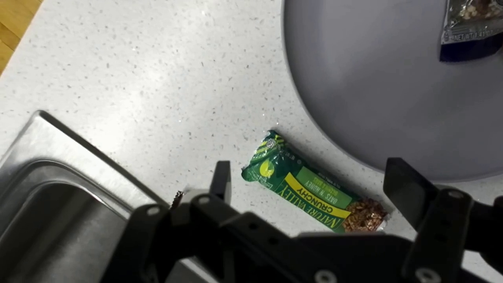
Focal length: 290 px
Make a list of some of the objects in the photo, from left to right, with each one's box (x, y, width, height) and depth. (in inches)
1. stainless steel sink: [0, 112, 167, 170], 16.5 in
2. green granola bar: [242, 130, 145, 103], 9.6 in
3. gray plate: [283, 0, 220, 182], 9.4 in
4. blue snack bar package: [440, 0, 63, 62], 8.3 in

